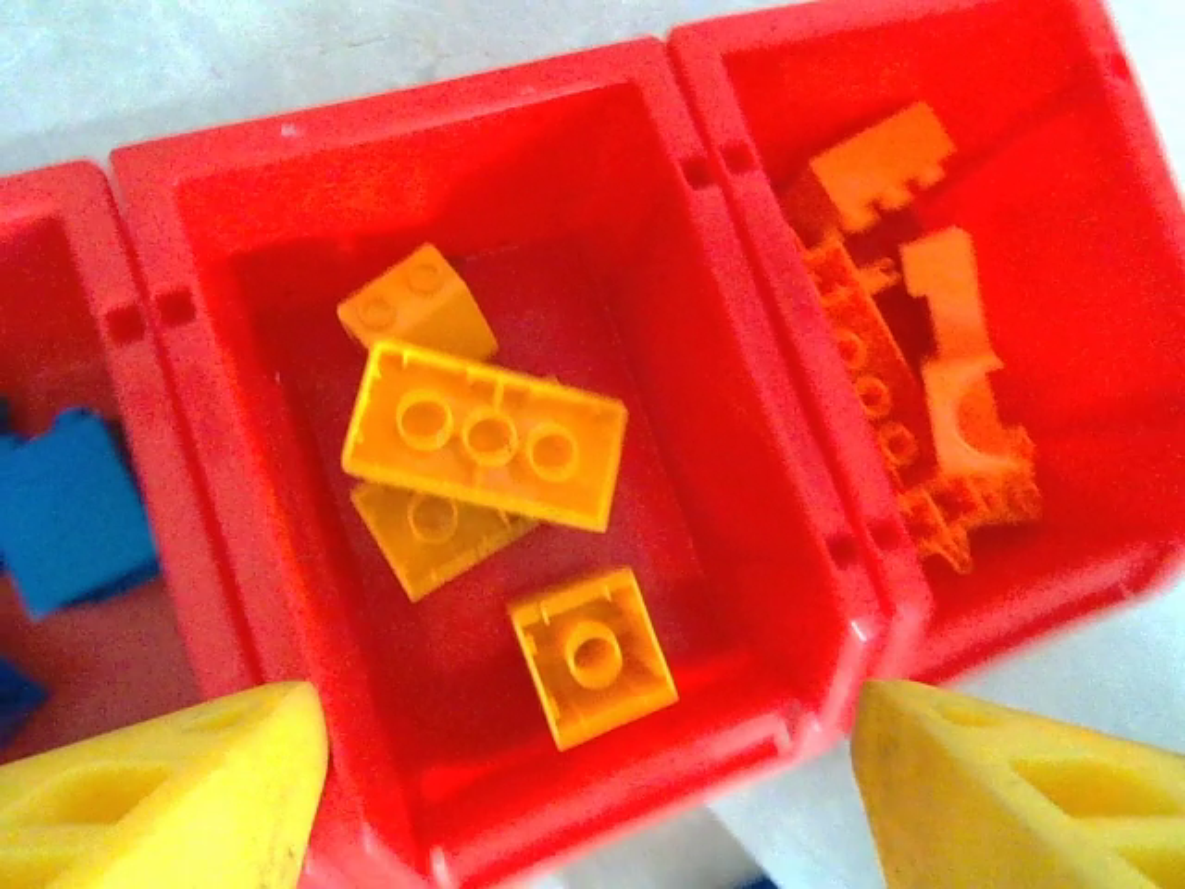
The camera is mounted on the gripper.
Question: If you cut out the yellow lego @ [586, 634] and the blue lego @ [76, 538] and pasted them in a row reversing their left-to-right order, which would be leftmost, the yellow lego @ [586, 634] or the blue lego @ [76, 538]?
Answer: The yellow lego.

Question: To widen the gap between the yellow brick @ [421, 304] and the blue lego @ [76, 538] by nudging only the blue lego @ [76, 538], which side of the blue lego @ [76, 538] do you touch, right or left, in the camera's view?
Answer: Right.

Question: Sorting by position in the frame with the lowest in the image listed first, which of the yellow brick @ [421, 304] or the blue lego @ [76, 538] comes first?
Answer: The blue lego.

